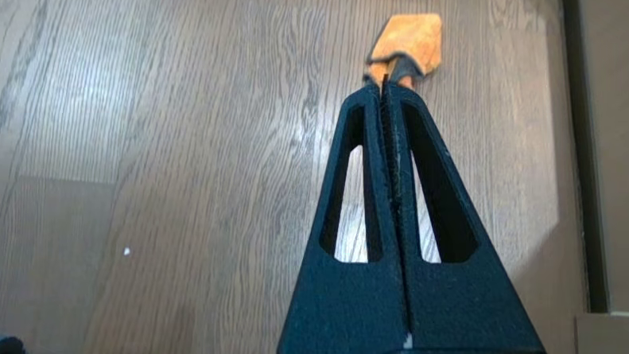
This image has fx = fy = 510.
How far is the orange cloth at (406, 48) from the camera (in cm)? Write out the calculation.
Physical size ≈ 10.1 cm
Edges: (373, 48), (440, 48)
Apparent size = 440 − 373 = 67 px
Depth = focal length × physical size ÷ apparent size = 510 × 10.1 ÷ 67 = 76.9 cm
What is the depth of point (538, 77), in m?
0.80
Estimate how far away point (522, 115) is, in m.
0.77
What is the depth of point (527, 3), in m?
0.84
